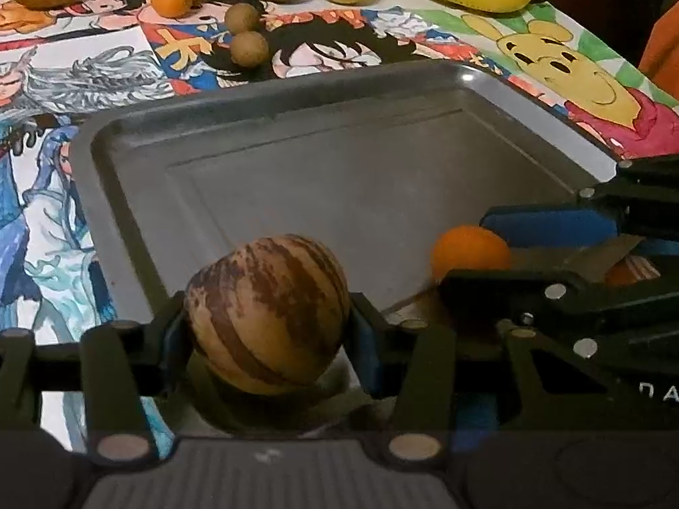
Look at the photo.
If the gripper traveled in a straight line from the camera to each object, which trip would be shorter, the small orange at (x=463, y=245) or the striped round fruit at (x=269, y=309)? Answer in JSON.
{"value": "the striped round fruit"}
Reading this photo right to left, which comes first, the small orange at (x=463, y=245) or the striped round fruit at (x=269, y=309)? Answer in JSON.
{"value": "the small orange"}
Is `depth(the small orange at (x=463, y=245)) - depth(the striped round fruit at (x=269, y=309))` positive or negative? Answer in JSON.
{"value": "positive"}
